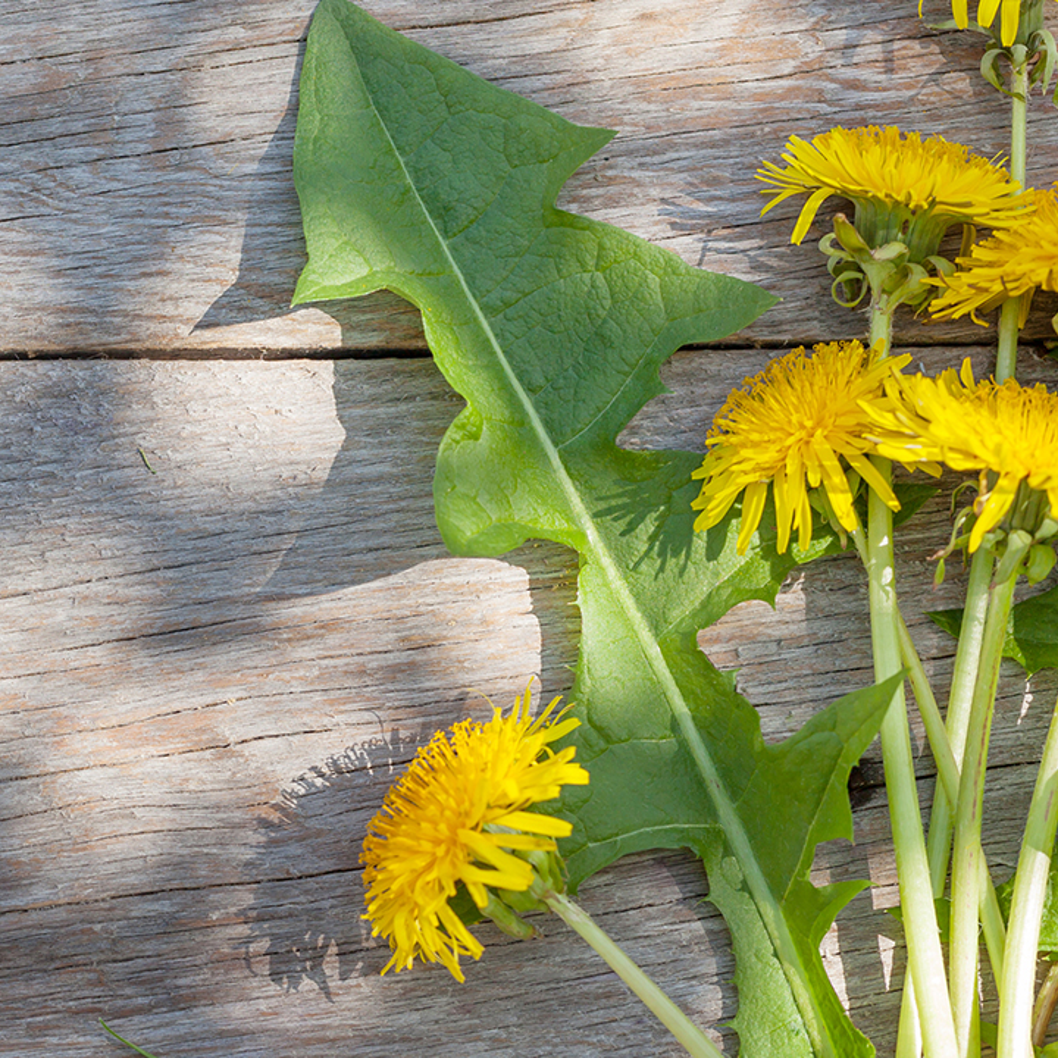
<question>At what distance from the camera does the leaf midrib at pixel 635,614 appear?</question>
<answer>about 17 centimetres</answer>
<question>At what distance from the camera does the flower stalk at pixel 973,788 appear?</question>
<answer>about 16 centimetres</answer>
